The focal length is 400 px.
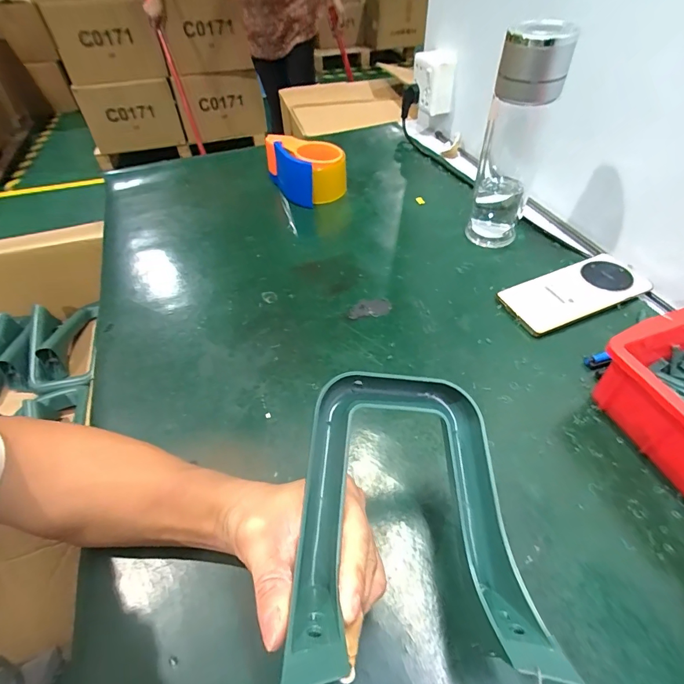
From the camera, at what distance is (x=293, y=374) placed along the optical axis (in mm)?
416

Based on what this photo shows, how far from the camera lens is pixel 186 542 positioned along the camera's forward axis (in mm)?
280

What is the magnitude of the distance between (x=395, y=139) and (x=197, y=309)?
22.64 inches

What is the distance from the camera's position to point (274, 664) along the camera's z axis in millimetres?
257

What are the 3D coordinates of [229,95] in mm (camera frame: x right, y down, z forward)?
(-641, -1410, 2261)

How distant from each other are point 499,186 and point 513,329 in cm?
21.9

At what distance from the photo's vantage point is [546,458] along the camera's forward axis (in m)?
0.343

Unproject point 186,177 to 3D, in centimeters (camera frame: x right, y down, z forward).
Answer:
(-28.9, -30.7, 73.5)

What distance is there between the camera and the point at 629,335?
13.26 inches

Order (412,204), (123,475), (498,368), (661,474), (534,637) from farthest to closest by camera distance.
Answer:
(412,204) → (498,368) → (661,474) → (123,475) → (534,637)

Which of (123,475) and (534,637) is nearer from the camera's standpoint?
(534,637)

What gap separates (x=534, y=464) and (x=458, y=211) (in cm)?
41.4

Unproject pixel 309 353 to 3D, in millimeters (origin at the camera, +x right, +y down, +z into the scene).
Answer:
(-36, 13, 433)

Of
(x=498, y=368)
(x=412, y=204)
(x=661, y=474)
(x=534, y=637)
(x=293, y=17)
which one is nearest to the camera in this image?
(x=534, y=637)

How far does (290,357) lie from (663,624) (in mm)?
362

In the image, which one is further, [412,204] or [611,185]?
[412,204]

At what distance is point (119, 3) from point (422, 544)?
7.788 feet

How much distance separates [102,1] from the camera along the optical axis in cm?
169.8

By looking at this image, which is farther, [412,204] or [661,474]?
[412,204]

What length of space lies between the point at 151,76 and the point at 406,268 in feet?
7.165

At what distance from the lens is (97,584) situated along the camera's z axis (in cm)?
29.6

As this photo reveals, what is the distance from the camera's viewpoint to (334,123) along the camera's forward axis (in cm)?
103.9

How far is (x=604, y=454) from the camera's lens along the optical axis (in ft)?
1.126
